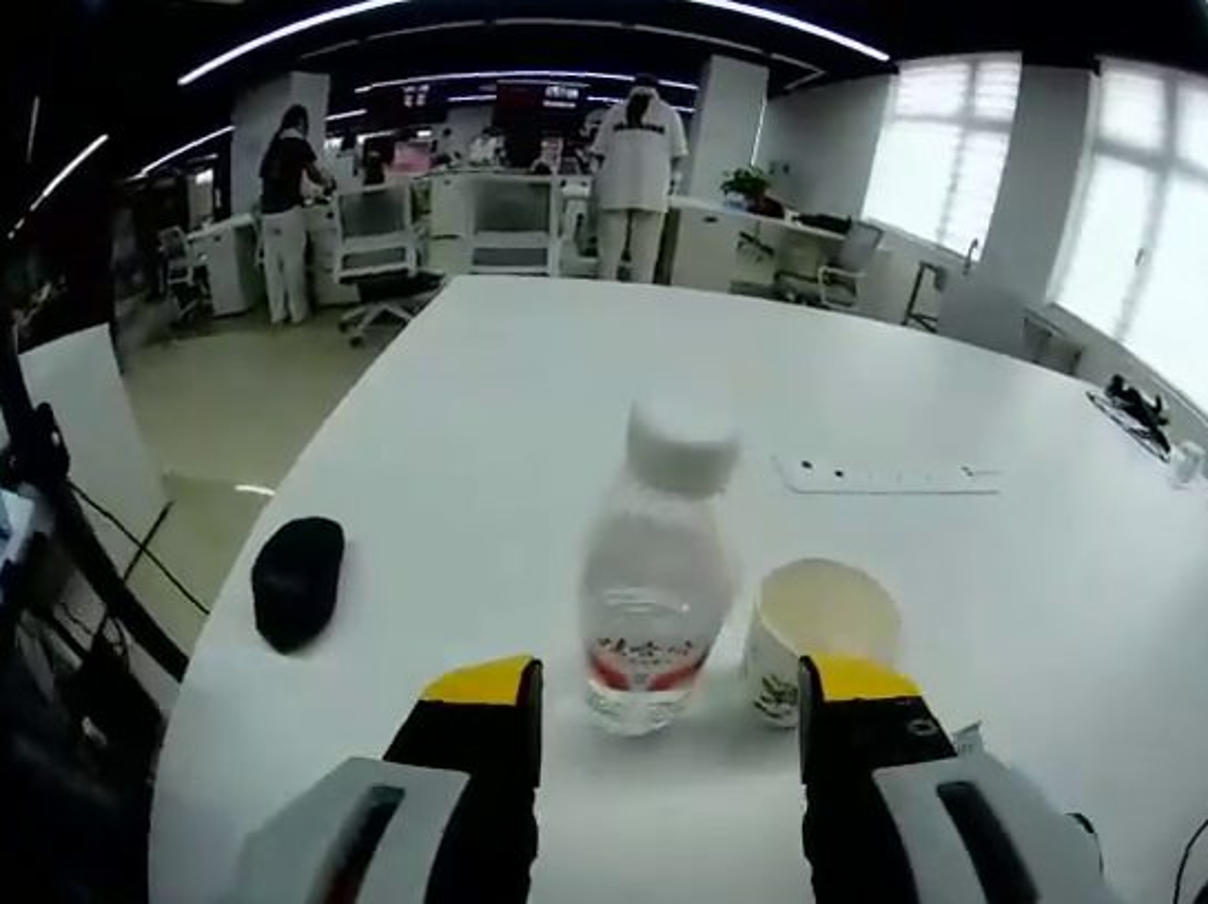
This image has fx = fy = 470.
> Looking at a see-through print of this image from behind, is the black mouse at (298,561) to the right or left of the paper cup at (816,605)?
Right.
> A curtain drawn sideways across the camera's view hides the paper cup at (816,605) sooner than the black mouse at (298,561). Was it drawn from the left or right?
Right.
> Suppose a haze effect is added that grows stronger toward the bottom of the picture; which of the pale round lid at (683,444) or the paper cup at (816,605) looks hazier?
The paper cup.
